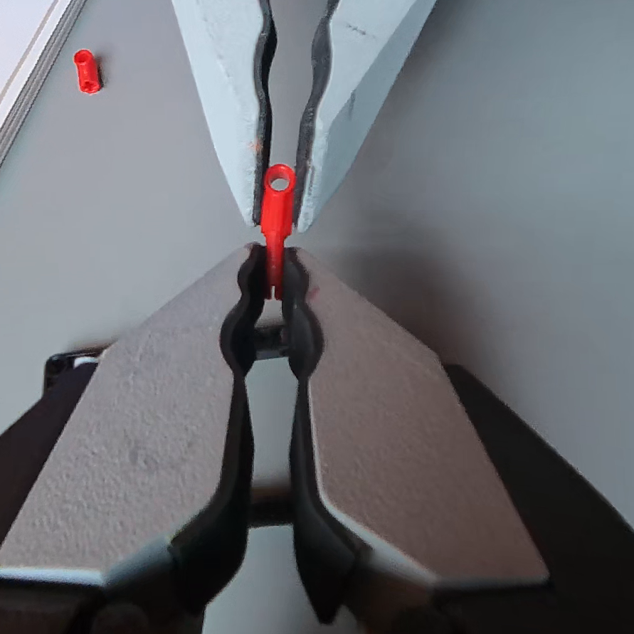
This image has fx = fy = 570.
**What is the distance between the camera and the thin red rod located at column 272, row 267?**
About 13cm

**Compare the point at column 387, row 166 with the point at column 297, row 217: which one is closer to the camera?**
The point at column 297, row 217

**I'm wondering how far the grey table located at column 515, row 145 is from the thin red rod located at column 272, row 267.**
About 11cm

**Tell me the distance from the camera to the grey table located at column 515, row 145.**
About 20cm

